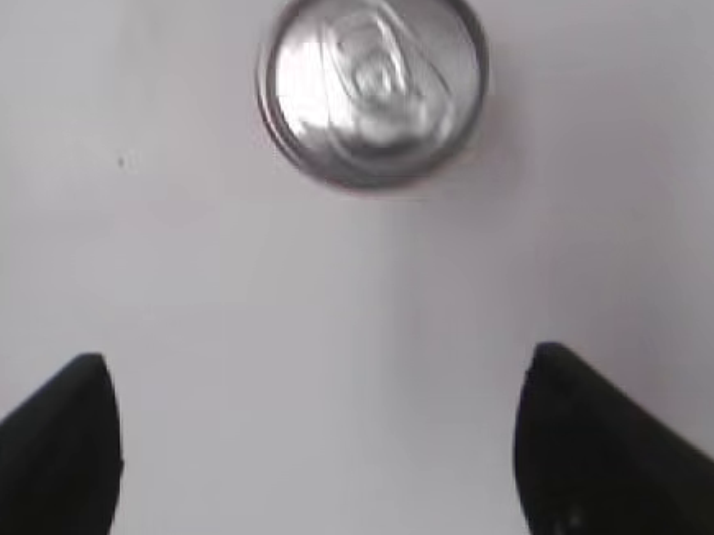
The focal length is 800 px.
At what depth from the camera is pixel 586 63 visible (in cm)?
32.1

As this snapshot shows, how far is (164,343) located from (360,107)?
17.9 cm

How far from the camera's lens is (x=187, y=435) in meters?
0.34

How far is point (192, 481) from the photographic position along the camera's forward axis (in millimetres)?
341

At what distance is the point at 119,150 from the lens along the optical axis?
1.033 ft

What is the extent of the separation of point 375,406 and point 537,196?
0.11 meters

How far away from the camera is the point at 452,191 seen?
1.071 ft

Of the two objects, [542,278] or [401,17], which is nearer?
[401,17]

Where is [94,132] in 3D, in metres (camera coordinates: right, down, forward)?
(-0.103, -0.053, 0.313)

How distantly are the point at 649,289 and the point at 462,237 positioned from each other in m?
0.08

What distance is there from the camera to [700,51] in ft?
1.06

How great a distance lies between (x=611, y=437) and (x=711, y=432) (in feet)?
0.95

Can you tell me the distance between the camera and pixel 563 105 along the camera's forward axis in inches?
12.75

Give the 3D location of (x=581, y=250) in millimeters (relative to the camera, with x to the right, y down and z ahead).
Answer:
(92, -7, 335)

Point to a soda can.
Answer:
(373, 73)

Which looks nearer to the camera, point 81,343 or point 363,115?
point 363,115

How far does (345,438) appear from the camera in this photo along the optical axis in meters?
0.34

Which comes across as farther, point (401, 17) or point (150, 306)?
point (150, 306)
